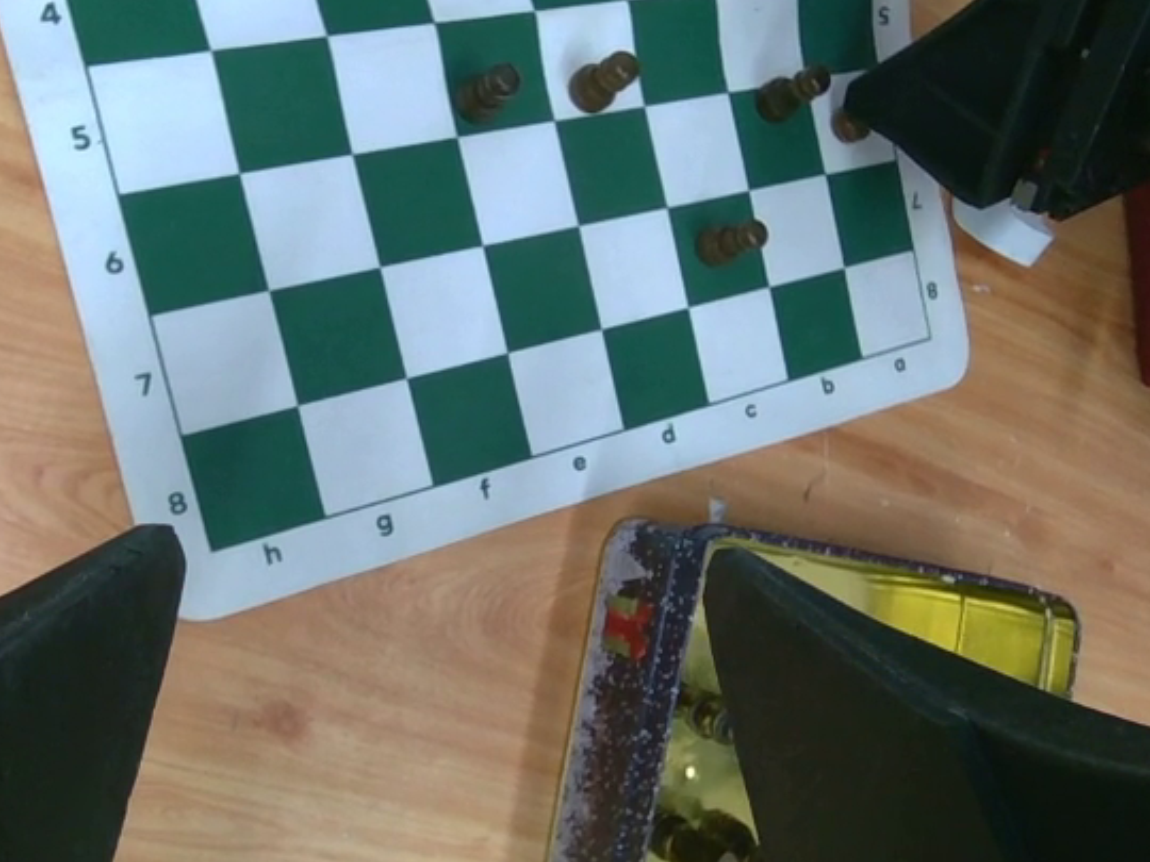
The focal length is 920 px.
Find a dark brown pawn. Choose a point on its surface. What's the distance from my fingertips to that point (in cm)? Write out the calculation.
Where the fingertips would meet: pixel (437, 561), depth ~ 14.9 cm
Dark brown pawn: pixel (597, 84), depth ~ 30.8 cm
Forward = object depth - fingertip depth = 30.8 - 14.9 = 15.9 cm
Right of the fingertips ~ 5.3 cm
Down from the fingertips ~ -14.0 cm
Distance = sqrt(forward**2 + right**2 + down**2) = sqrt(15.9**2 + 5.3**2 + (-14.0)**2) = 21.8 cm
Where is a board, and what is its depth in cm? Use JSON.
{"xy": [422, 341], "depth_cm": 30.4}
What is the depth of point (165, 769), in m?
0.28
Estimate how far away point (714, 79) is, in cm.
33.8
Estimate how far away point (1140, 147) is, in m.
0.27
